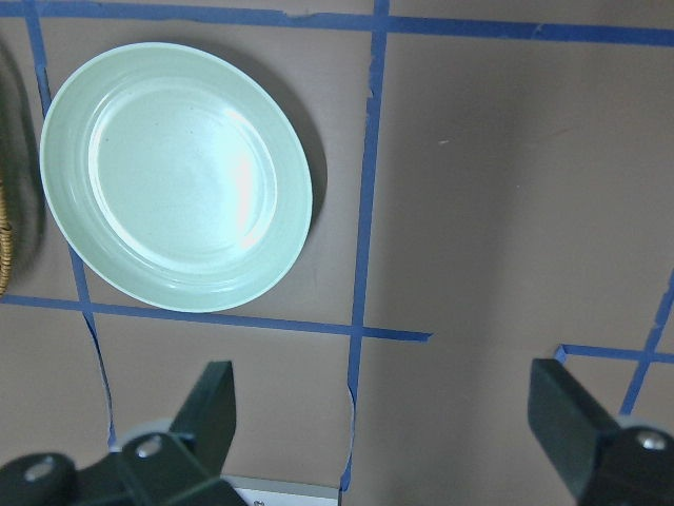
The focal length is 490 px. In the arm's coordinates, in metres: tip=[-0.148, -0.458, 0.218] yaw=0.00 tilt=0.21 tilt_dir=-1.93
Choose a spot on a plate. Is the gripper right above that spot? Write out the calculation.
Plate: at (177, 176)
Where the gripper would land: (389, 185)
Error right in the picture: about -0.158 m
Error up in the picture: about 0.008 m
Picture right, in the arm's axes = (cos(yaw), sin(yaw)) = (cos(0.00), sin(0.00)) = (1.000, 0.000)
Picture up, in the arm's axes = (-sin(yaw), cos(yaw)) = (0.000, 1.000)
Move = error right * picture right + error up * picture up = -0.158 * (1.000, 0.000) + 0.008 * (0.000, 1.000) = (-0.158, 0.008) m
Target = tip + move = (-0.148, -0.458) + (-0.158, 0.008) = (-0.306, -0.450) m
Distance to move = sqrt((-0.158)^2 + 0.008^2) = 0.158 m
Lined up (within 0.02 m)? 0.158 >= 0.02, so no
